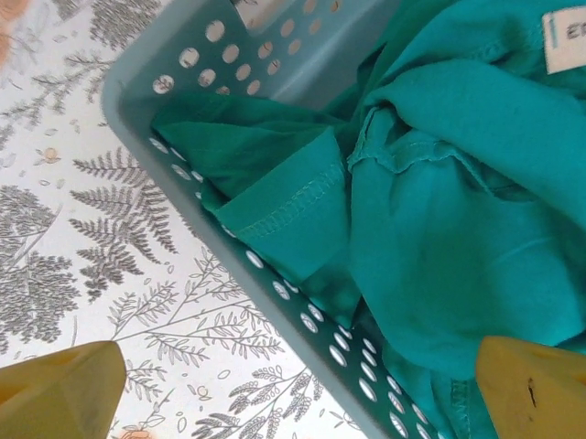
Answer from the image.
Let me know whether the spot at pixel x=138, y=265 is farther from the camera than 110 millimeters.
=> yes
Is the spot at pixel x=47, y=189 nearer than 500 millimeters to the camera or not?
=> yes
The spot at pixel x=313, y=415 is how far from the spot at pixel x=275, y=293 in mm? Roughly is fine.
=> 109
Range to the spot at pixel x=151, y=340 in mm? Roughly is fine.
=> 211
What distance is the spot at pixel x=313, y=415 from the camera at in mm? Roughly is fine.
=> 193
Check: the spot at pixel x=549, y=217 nearer than 75 millimeters to camera?
=> no
